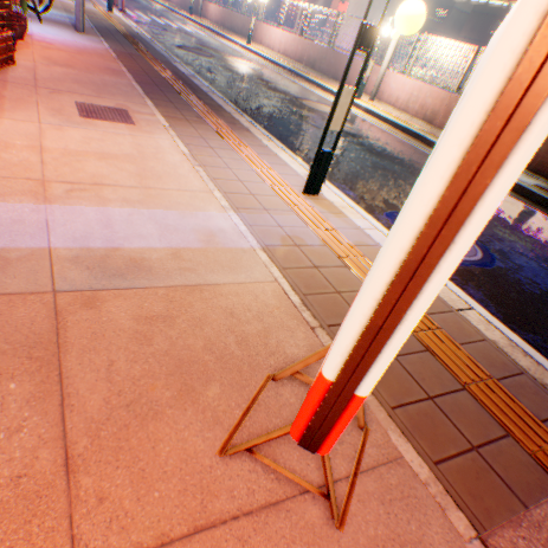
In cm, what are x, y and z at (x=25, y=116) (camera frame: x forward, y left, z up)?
(426, 278, 173)

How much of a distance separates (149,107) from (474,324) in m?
5.40

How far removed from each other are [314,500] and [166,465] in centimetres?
65

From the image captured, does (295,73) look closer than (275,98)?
No

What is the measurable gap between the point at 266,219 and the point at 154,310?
6.00 ft

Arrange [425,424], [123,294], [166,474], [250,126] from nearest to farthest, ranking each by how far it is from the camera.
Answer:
[166,474], [425,424], [123,294], [250,126]

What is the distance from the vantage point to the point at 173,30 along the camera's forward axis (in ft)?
64.1

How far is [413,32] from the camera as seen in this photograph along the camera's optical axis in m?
3.99

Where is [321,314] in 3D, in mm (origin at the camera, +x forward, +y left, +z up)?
(2706, -331, -299)

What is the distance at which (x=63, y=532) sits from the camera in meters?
1.18

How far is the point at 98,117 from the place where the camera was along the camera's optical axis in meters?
4.92

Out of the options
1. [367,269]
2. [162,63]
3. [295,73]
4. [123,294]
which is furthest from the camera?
[295,73]

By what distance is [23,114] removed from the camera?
4.30 m

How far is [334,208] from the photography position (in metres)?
4.55

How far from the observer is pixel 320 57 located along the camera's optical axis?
18.3 meters

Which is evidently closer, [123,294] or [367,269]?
[123,294]

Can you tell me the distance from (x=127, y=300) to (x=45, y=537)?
132 centimetres

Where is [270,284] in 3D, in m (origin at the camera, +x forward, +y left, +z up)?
(2.84, 0.03, -0.09)

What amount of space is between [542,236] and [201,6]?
30.3 m

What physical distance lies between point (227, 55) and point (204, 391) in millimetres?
18063

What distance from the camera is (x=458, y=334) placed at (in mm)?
3010

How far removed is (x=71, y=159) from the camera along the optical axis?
3679 millimetres

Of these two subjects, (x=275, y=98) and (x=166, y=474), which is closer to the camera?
(x=166, y=474)
